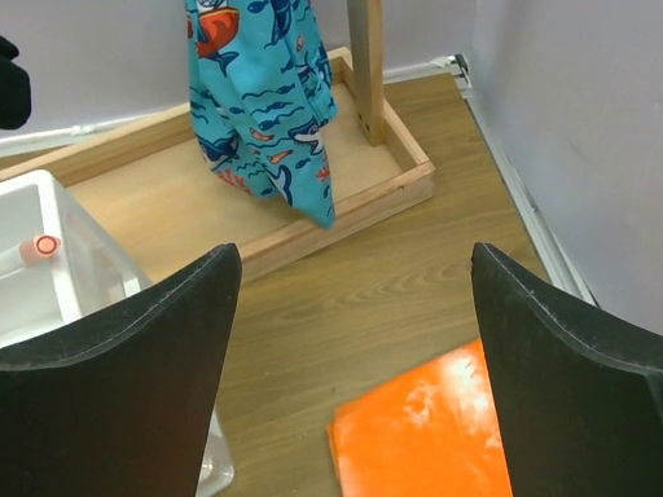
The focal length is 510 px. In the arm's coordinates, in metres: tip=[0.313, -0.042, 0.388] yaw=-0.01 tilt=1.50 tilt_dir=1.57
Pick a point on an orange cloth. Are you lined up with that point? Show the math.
Orange cloth: pixel (420, 435)
Where the gripper would land, going straight down: (378, 449)
Gap right in the picture ≈ 0.036 m
Gap up in the picture ≈ 0.011 m
Picture right, in the arm's axes = (cos(yaw), sin(yaw)) = (cos(-0.01), sin(-0.01)) = (1.000, -0.010)
Picture up, in the arm's axes = (-sin(yaw), cos(yaw)) = (0.010, 1.000)
Move = gap right * picture right + gap up * picture up = 0.036 * (1.000, -0.010) + 0.011 * (0.010, 1.000) = (0.036, 0.011) m
Goal = tip + move = (0.313, -0.042) + (0.036, 0.011) = (0.349, -0.031) m
Length of the move = sqrt(0.036^2 + 0.011^2) = 0.038 m
Lined up (within 0.02 m)? 0.038 >= 0.02, so no
